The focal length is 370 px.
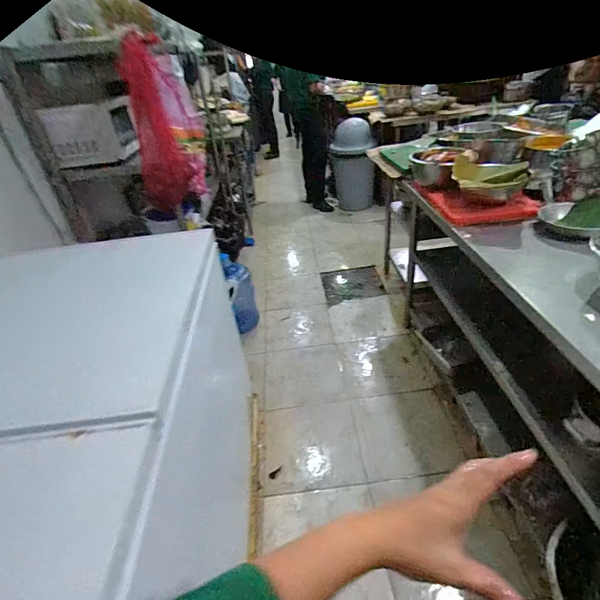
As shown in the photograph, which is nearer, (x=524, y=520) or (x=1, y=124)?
(x=524, y=520)

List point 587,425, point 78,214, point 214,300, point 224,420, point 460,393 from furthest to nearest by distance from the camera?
point 78,214 > point 460,393 > point 224,420 > point 214,300 > point 587,425

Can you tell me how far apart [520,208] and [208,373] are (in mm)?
1197

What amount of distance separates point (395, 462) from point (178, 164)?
1618 mm

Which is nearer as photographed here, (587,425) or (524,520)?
(587,425)

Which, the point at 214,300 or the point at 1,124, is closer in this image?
the point at 214,300

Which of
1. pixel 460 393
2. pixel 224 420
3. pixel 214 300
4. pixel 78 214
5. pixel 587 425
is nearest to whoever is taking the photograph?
pixel 587 425

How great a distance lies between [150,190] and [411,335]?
1556mm

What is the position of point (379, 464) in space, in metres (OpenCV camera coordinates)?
(0.322, 0.669, 1.491)

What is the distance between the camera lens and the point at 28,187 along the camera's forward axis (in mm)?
1690

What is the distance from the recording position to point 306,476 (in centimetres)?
152.0

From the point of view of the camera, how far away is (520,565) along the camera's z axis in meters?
1.140

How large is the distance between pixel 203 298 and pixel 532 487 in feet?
3.778

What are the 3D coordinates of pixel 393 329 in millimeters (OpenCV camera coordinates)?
(547, 174, 2140)

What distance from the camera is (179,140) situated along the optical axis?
1.610 meters

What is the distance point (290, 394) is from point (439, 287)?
34.77 inches

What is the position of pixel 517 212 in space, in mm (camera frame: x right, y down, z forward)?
(757, -305, 1270)

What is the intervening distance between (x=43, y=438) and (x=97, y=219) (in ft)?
6.329

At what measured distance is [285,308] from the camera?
8.411 feet

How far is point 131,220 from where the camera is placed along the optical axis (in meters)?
2.407

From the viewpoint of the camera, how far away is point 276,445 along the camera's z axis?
1619 millimetres

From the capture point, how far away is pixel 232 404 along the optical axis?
4.292ft

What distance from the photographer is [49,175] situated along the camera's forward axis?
6.132 ft
